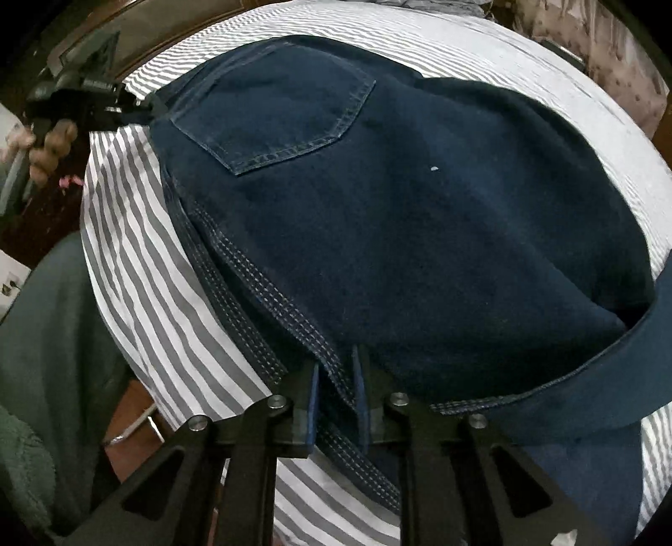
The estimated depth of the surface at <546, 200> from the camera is 5 in.
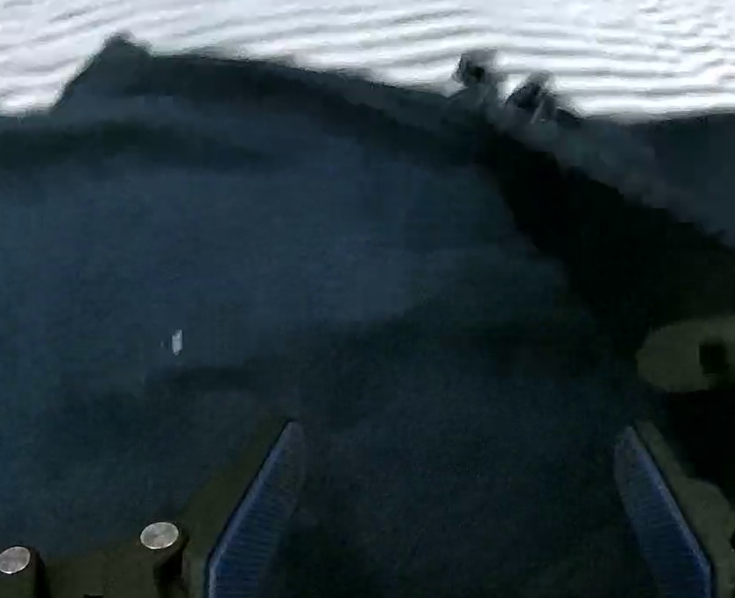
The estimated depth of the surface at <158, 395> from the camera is 6 in.
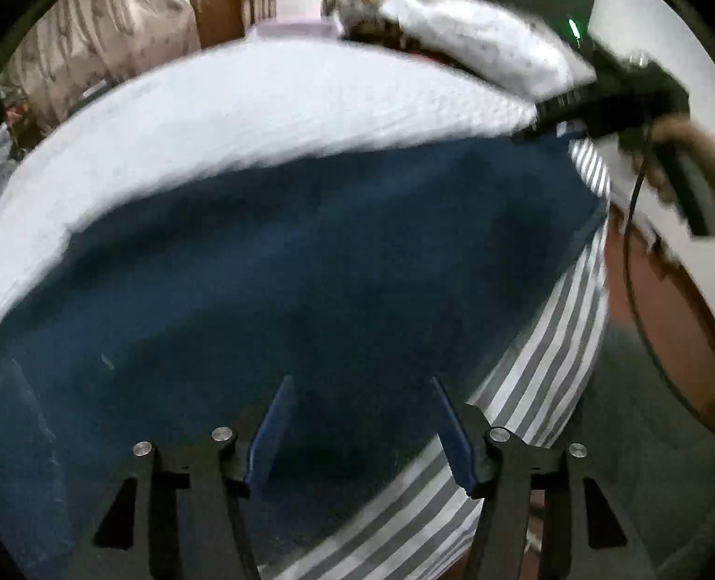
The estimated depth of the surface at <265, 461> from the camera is 3 in.
